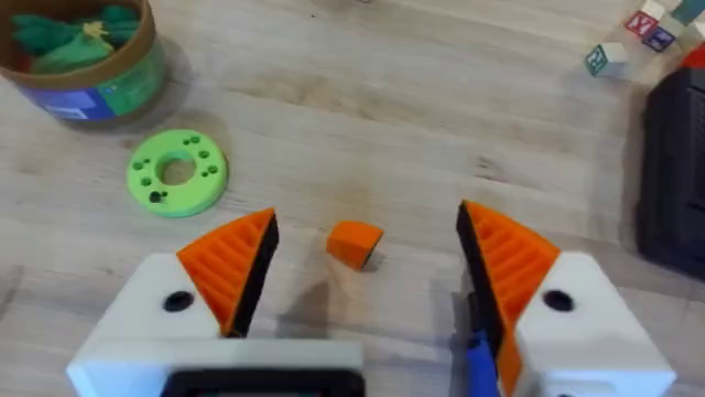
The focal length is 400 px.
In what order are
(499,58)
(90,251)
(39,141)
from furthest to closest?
(499,58) > (39,141) > (90,251)

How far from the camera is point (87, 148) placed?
404 millimetres

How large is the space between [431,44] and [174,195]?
350 mm

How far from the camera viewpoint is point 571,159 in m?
0.465

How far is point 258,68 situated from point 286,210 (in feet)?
0.580

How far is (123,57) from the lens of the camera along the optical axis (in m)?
0.348

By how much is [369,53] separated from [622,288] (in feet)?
1.246

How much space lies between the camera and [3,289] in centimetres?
34.7

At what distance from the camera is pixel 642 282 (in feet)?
1.368

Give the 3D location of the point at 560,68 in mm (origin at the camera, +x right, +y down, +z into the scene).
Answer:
(260, -159, 516)

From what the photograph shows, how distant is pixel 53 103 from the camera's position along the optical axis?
35.4 centimetres

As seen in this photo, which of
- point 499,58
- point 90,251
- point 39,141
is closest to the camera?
point 90,251

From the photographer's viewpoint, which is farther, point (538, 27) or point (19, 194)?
point (538, 27)

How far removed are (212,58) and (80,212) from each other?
213 mm

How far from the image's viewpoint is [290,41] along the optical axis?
48.4cm

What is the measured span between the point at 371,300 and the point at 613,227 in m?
0.278

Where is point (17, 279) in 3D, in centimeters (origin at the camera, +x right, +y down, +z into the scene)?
(-29.7, 7.6, 35.1)

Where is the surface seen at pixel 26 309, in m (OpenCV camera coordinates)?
(-0.282, 0.099, 0.343)

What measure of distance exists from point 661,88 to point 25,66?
66.9cm

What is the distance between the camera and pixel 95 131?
412 mm

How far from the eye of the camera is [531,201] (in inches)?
17.27

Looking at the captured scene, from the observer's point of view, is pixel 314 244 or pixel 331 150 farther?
pixel 331 150
